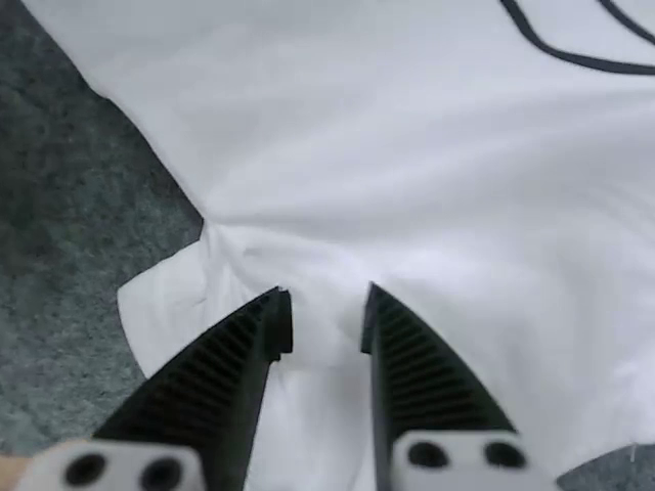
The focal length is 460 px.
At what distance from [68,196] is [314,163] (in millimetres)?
74

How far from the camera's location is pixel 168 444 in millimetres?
80

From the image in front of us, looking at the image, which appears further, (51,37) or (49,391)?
(49,391)

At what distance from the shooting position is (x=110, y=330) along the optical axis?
5.98 inches

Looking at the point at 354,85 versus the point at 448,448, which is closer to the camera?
the point at 448,448

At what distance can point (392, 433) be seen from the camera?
0.08 metres

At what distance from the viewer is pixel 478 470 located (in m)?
0.07

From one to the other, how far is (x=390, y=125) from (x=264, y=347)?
0.231ft

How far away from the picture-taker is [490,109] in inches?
5.18

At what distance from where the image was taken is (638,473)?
184 mm

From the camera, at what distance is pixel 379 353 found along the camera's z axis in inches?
4.13

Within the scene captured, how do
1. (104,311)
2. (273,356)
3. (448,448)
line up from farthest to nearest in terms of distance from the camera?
(104,311)
(273,356)
(448,448)

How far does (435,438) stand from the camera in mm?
79

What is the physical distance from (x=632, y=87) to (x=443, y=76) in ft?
0.18

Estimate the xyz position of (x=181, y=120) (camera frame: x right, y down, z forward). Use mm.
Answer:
(-40, -34, 133)

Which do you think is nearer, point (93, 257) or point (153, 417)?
point (153, 417)

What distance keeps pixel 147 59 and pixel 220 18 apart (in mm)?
23

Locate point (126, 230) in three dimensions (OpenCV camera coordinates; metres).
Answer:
(-0.059, -0.002, 0.142)

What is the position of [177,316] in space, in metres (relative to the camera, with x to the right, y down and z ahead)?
(-0.046, 0.025, 0.150)

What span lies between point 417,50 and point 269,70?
0.137 feet

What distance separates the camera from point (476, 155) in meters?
0.13

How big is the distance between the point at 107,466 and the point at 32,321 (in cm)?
9.7

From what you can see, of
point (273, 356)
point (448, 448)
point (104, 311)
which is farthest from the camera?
point (104, 311)
